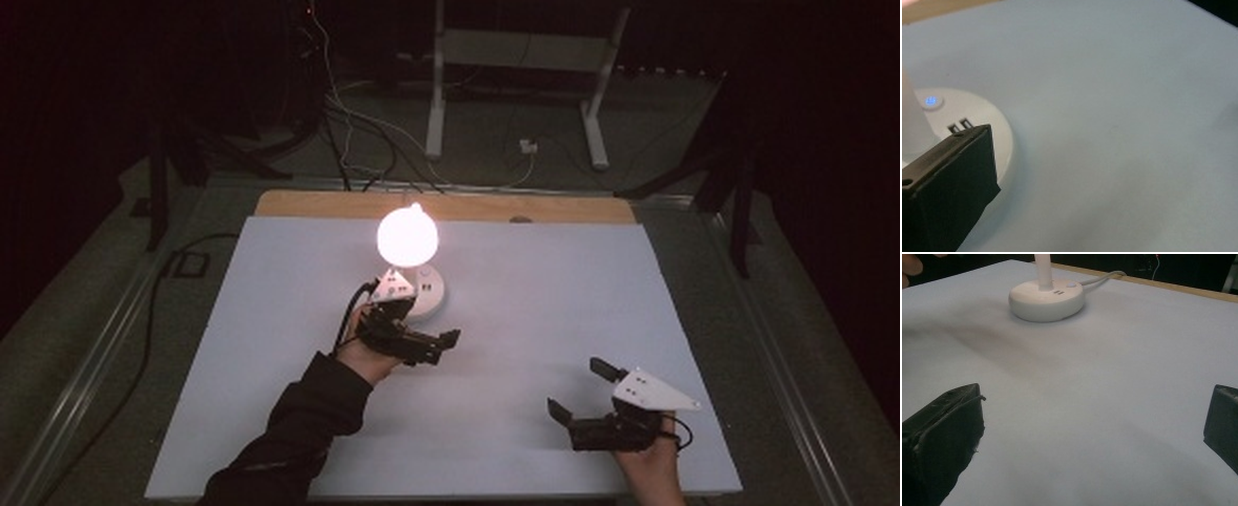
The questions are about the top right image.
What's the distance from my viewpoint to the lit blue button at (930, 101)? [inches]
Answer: 7.8
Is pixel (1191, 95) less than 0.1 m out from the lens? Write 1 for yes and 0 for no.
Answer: 0
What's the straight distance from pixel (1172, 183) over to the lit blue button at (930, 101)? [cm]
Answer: 20.1
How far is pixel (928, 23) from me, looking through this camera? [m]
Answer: 0.309
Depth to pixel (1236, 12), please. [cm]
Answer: 46.1
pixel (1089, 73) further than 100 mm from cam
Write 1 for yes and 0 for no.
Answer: 1
